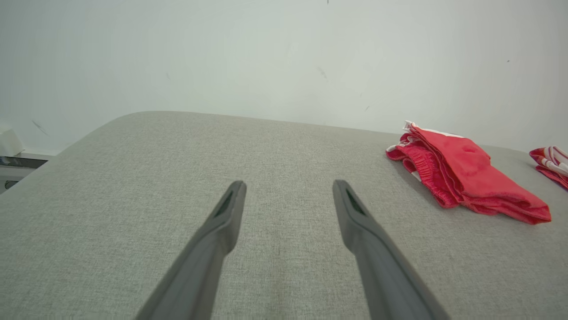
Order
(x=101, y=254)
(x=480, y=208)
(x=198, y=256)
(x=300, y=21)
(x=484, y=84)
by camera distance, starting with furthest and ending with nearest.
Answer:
(x=484, y=84) → (x=300, y=21) → (x=480, y=208) → (x=101, y=254) → (x=198, y=256)

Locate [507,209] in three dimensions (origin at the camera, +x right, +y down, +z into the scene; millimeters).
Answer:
(273, 69, 249)

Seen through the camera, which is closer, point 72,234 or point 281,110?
point 72,234

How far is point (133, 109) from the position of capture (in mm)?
658

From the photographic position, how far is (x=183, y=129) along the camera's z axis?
0.370 m

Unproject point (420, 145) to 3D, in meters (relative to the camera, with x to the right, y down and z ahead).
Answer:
(0.189, -0.010, 0.293)

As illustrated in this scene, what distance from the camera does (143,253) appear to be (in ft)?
0.583

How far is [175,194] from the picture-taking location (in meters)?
0.234

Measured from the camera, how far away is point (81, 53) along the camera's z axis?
577 mm

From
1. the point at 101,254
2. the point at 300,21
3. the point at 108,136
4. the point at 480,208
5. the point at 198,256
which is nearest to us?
the point at 198,256

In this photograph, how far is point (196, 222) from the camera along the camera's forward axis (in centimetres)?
20.7

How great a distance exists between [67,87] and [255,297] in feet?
2.728

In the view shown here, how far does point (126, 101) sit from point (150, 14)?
0.262 metres

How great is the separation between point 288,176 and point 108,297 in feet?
0.641

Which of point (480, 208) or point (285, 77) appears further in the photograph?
point (285, 77)

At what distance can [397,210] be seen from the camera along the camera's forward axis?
9.63 inches

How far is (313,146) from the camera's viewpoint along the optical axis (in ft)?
1.151

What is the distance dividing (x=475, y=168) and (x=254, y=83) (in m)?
0.520

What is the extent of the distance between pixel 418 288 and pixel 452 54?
750 mm

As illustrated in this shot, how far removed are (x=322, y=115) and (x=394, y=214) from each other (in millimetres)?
465

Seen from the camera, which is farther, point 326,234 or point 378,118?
point 378,118

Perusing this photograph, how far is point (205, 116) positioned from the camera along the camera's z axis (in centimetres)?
44.3

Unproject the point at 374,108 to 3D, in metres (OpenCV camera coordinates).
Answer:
(0.281, -0.132, 0.659)
